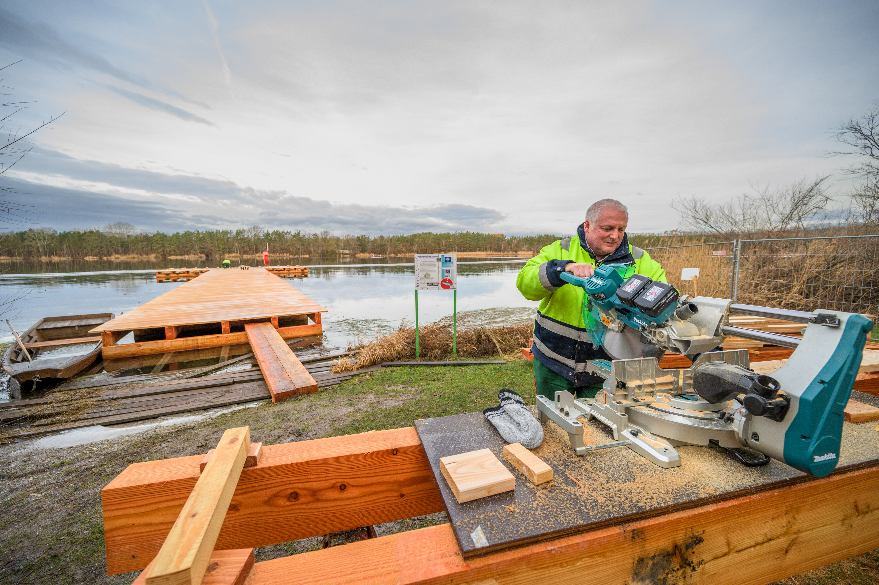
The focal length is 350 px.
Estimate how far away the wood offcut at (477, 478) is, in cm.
93.8
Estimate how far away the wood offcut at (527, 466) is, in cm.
101.4
